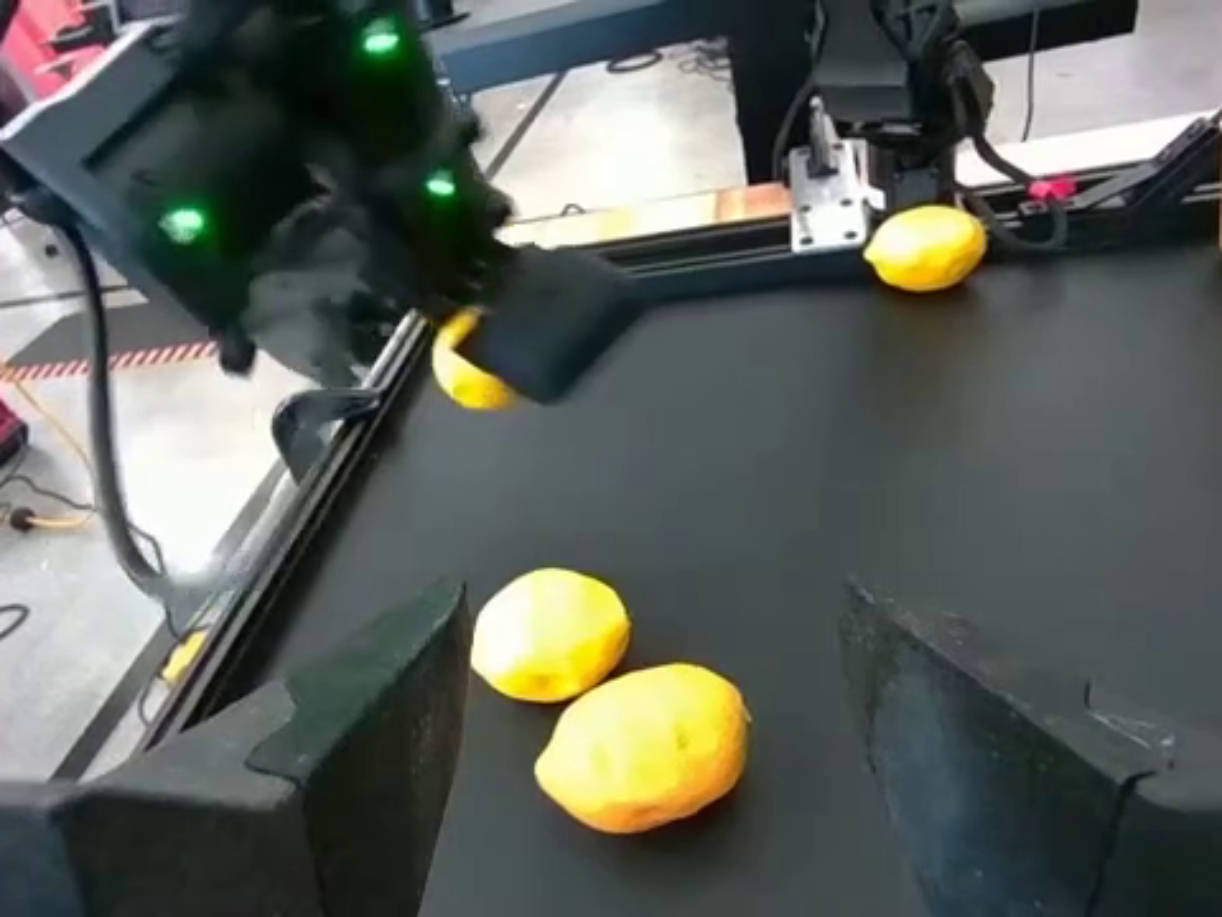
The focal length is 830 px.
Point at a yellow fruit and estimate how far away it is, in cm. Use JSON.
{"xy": [640, 762], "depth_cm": 28.1}
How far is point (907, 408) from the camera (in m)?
0.457
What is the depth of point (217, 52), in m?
0.228
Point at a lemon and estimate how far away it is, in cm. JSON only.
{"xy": [922, 253], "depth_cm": 51.6}
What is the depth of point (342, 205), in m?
0.264
